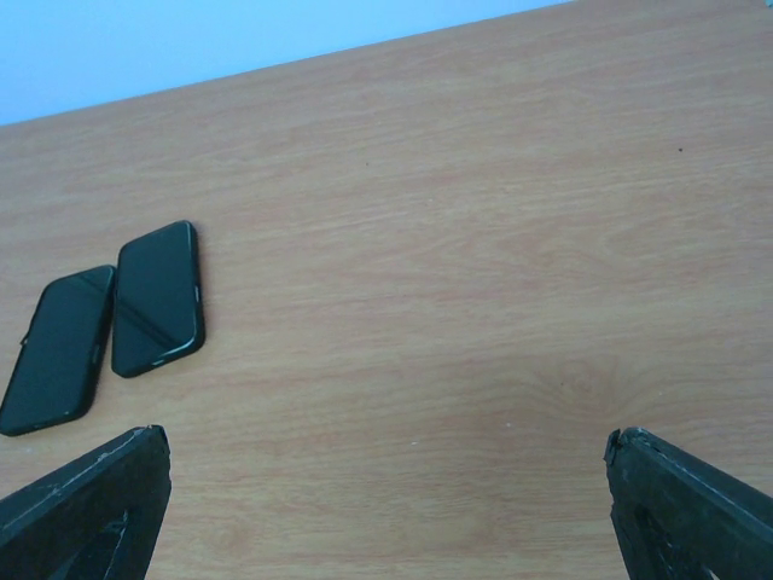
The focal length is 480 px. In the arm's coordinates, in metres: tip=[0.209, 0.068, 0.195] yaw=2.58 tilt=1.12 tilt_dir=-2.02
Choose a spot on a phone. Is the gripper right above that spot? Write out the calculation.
Phone: pixel (54, 377)
Where the gripper would land: (471, 573)
Error right in the picture: about -0.306 m
Error up in the picture: about 0.137 m
Picture right, in the arm's axes = (cos(yaw), sin(yaw)) = (cos(2.58), sin(2.58)) = (-0.846, 0.533)
Picture up, in the arm's axes = (-sin(yaw), cos(yaw)) = (-0.533, -0.846)
Move = error right * picture right + error up * picture up = -0.306 * (-0.846, 0.533) + 0.137 * (-0.533, -0.846) = (0.186, -0.279) m
Goal = tip + move = (0.209, 0.068) + (0.186, -0.279) = (0.395, -0.211) m
Distance to move = sqrt(0.186^2 + (-0.279)^2) = 0.335 m
Lined up (within 0.02 m)? 0.335 >= 0.02, so no
